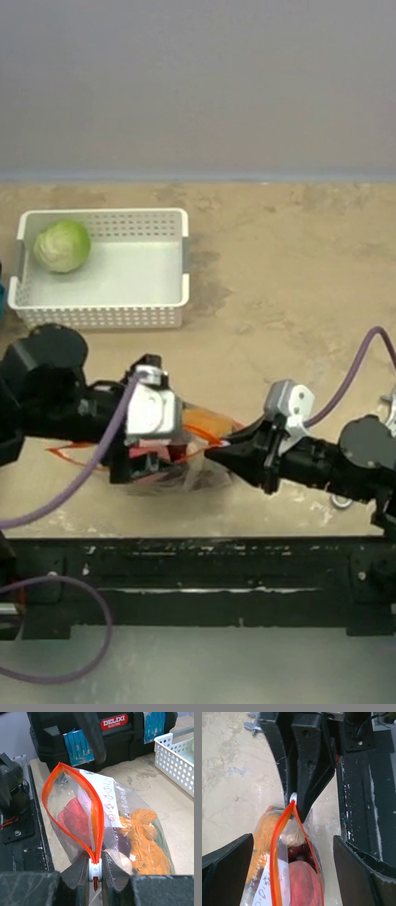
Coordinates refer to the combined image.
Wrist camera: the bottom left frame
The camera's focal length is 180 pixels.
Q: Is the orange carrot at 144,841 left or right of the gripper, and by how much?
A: right 6.0 centimeters
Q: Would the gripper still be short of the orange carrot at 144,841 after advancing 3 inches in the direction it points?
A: no
